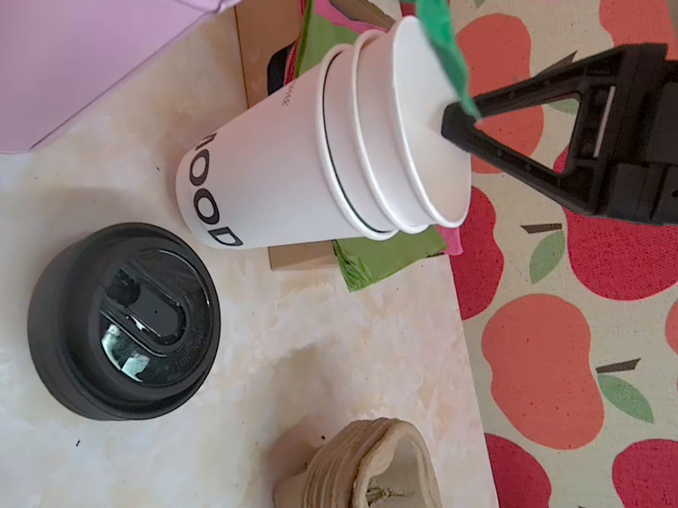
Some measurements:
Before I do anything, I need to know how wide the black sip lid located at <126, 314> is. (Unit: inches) The physical width of the black sip lid located at <126, 314> comes out to 3.5 inches.
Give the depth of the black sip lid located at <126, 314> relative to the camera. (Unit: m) From the lens, the black sip lid located at <126, 314> is about 0.219 meters away.
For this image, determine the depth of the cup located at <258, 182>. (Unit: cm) The cup located at <258, 182> lies at roughly 24.3 centimeters from the camera.
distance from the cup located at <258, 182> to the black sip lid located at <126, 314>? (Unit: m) The straight-line distance between the cup located at <258, 182> and the black sip lid located at <126, 314> is 0.086 meters.
